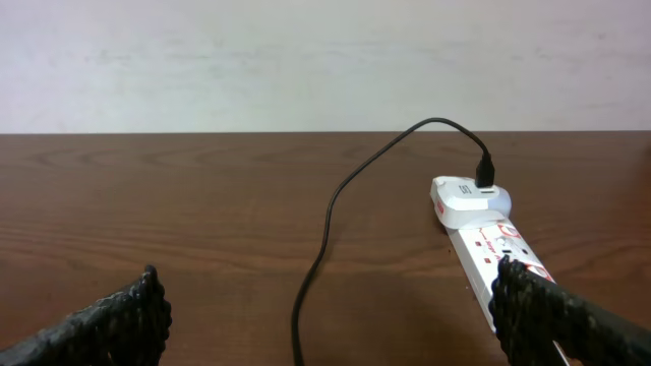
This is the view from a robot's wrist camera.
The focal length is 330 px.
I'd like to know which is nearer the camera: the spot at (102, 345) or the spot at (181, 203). the spot at (102, 345)
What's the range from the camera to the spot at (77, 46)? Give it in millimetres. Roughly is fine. 556mm
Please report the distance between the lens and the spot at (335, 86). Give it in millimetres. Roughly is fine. 572mm
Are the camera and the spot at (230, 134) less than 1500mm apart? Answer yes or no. yes
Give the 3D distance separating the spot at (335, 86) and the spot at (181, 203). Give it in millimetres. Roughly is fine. 316mm
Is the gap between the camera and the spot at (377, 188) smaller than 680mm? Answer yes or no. yes
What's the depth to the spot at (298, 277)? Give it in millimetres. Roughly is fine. 317mm
